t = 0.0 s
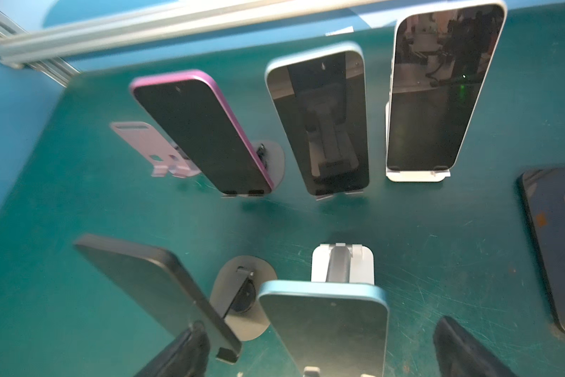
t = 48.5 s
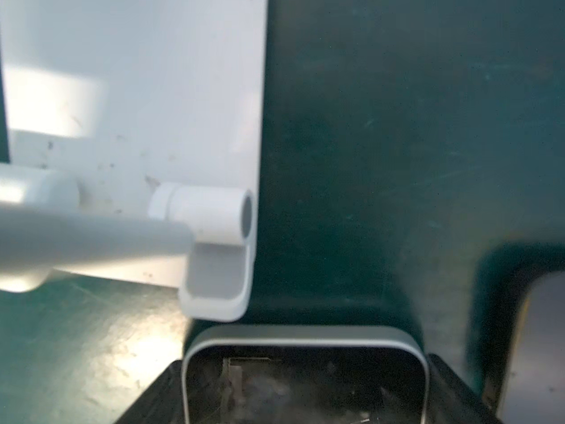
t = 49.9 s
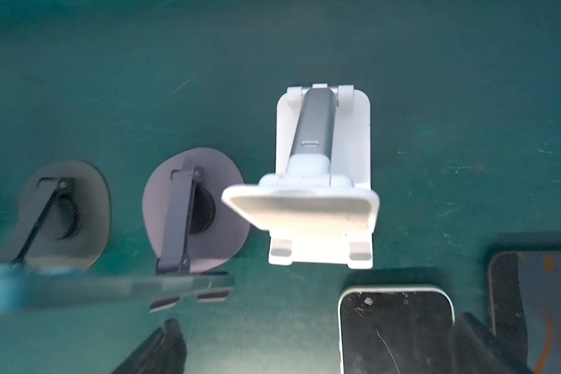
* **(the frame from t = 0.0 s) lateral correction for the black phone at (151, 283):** Left.
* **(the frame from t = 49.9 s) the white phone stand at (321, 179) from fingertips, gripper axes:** Right: 0.6 cm / up: 1.9 cm / forward: 5.4 cm.
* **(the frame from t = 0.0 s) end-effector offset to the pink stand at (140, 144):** Left: 21.9 cm / up: 0.6 cm / forward: 23.6 cm.
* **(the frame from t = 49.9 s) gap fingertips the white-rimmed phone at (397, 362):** 13.9 cm.
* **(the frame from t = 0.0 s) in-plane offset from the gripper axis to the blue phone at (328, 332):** Right: 0.8 cm / down: 4.8 cm.
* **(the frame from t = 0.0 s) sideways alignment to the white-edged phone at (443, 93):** Right: 10.8 cm.
